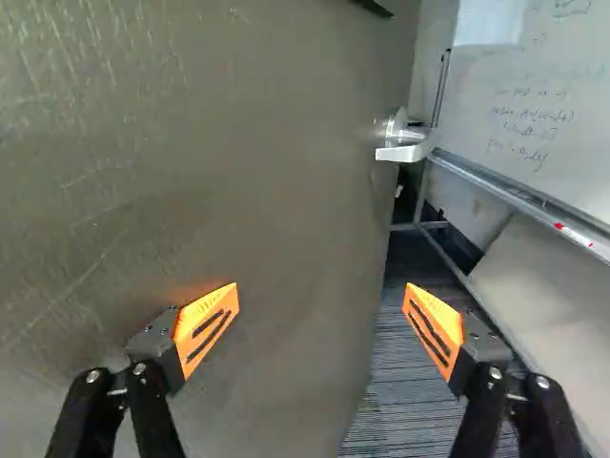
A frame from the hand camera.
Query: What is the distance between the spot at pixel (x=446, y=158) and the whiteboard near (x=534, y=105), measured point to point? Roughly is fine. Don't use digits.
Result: fifty-five centimetres
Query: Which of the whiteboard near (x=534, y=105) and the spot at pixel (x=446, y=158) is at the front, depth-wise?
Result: the whiteboard near (x=534, y=105)
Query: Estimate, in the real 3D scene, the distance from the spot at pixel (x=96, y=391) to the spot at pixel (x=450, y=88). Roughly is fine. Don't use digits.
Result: one hundred seventy-four centimetres
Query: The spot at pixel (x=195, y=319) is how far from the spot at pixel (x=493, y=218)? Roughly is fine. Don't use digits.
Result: one hundred seventy-five centimetres
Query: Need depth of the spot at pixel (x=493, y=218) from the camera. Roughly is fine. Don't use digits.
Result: one hundred forty-one centimetres
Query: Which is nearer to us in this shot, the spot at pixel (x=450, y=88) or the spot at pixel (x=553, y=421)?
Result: the spot at pixel (x=553, y=421)
